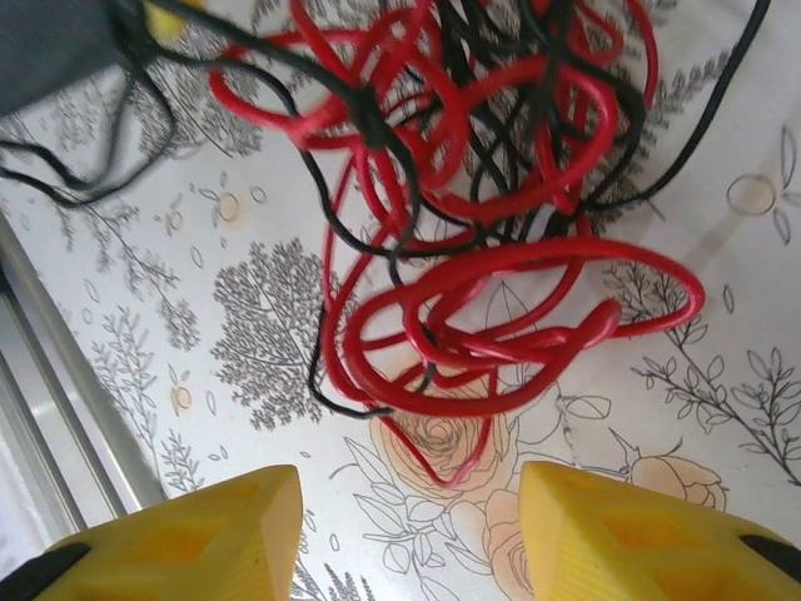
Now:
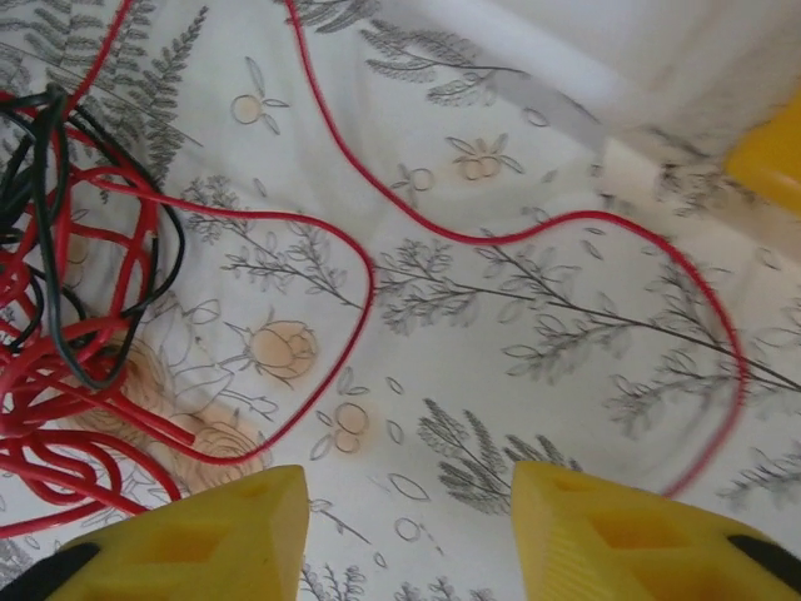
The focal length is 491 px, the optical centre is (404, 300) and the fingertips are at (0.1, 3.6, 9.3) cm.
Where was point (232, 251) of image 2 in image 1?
[654, 356]
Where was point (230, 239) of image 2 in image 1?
[658, 343]
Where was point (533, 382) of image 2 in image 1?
out of view
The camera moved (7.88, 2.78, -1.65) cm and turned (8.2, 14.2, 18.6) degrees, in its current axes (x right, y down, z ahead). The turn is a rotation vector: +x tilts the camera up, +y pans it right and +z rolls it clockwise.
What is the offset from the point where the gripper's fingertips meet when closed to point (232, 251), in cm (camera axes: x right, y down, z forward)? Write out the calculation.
Same point in image 1: (654, 356)
Lens distortion: small
Without the rotation = (654, 356) rotated by (-8.2, -14.2, -18.6) degrees = (535, 361)
Shift in x = 535 - 232 = 303 px
Pixels from centre = 535 - 404 = 131 px
Depth = (focal length * move right - pixels from centre * move ahead) / shift = (491 * 7.88 - 131 * (-1.65)) / 303 = (3869.08 - (-216.15)) / 303 = 4085.23 / 303 = 13.5 cm
Right of the camera = (x - centre x) * depth / focal length = (232 - 404) * 13.5 / 491 = -4.7 cm
Down from the camera = (y - centre y) * depth / focal length = (251 - 300) * 13.5 / 491 = -1.3 cm
Offset = (right, down, depth) - fingertips = (-4.7, -1.3, 13.5) - (0.1, 3.6, 9.3) = (-4.8, -4.9, 4.2) cm
Between the fingers? no
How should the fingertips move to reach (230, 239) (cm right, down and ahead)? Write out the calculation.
Same point in image 1: (658, 343)
Lens distortion: small
Without the rotation = (658, 343) rotated by (-8.2, -14.2, -18.6) degrees = (533, 348)
Shift in x = 533 - 230 = 303 px
Pixels from centre = 533 - 404 = 129 px
Depth = (focal length * move right - pixels from centre * move ahead) / shift = (491 * 7.88 - 129 * (-1.65)) / 303 = (3869.08 - (-212.85)) / 303 = 4081.93 / 303 = 13.5 cm
Right of the camera = (x - centre x) * depth / focal length = (230 - 404) * 13.5 / 491 = -4.8 cm
Down from the camera = (y - centre y) * depth / focal length = (239 - 300) * 13.5 / 491 = -1.7 cm
Offset = (right, down, depth) - fingertips = (-4.8, -1.7, 13.5) - (0.1, 3.6, 9.3) = (-4.9, -5.3, 4.2) cm
Between the fingers? no
